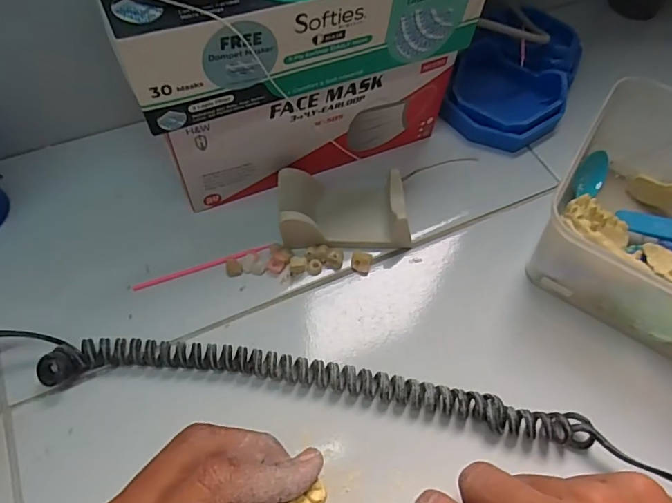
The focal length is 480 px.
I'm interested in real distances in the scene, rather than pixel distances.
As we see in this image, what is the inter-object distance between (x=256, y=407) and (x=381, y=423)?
73 mm

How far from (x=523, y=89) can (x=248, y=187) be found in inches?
9.70

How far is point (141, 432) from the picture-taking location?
264 millimetres

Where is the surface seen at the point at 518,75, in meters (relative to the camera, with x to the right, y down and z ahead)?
(0.154, -0.149, 0.402)

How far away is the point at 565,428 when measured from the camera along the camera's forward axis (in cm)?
26.5

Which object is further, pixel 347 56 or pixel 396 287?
pixel 396 287

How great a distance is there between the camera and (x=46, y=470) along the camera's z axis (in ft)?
0.831

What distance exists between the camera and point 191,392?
27.7 centimetres

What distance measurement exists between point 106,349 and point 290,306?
0.111 metres

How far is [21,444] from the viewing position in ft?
0.849

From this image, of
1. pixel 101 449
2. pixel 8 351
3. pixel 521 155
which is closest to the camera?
pixel 101 449

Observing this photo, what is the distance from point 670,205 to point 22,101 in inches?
20.45

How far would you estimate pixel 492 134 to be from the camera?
377mm

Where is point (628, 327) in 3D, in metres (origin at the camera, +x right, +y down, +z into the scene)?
(0.186, 0.048, 0.303)

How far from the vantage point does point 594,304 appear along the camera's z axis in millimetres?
304

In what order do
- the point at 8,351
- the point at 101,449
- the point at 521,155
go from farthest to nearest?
1. the point at 521,155
2. the point at 8,351
3. the point at 101,449

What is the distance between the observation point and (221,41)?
0.231 metres

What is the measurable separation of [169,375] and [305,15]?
214mm

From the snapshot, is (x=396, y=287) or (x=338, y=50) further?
(x=396, y=287)

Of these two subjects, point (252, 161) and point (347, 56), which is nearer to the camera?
point (347, 56)

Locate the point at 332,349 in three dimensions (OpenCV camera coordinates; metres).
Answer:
(-0.002, 0.060, 0.291)

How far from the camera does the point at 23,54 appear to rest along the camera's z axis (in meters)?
0.400

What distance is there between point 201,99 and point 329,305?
0.146 meters
